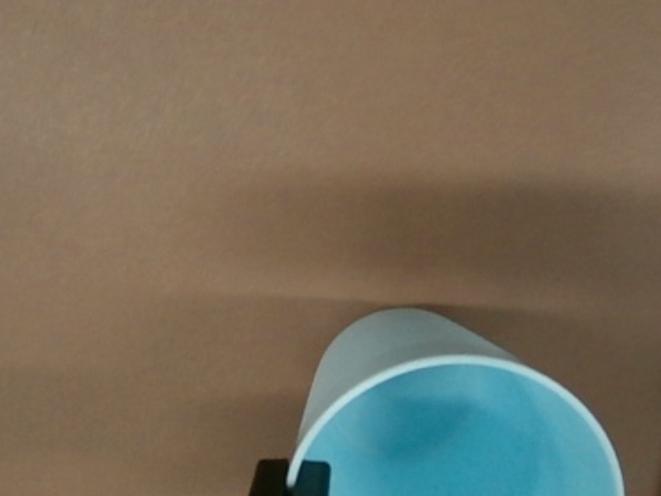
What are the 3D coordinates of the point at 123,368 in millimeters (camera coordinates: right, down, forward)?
(-72, 42, 234)

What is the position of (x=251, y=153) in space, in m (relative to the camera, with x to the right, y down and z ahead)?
(-0.026, -0.031, 0.225)

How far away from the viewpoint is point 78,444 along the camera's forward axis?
0.778 ft

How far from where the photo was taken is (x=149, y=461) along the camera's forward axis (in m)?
0.24

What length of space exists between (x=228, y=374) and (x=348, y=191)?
0.07 m

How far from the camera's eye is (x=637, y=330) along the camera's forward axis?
231mm

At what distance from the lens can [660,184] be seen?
225 millimetres

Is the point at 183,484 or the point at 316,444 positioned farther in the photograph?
the point at 183,484

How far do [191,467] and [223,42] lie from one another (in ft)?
0.48

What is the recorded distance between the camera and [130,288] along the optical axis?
0.23 m

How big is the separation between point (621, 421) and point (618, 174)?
0.282 ft

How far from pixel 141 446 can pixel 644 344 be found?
0.18 m

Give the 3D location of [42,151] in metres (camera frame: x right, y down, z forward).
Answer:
(-0.095, -0.032, 0.226)

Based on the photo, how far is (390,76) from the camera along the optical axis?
22.2 cm

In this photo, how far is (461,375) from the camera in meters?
0.23

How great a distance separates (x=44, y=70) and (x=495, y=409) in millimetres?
184

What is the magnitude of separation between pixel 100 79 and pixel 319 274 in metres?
0.10

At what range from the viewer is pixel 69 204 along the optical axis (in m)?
0.23

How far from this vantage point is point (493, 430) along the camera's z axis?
0.22 m
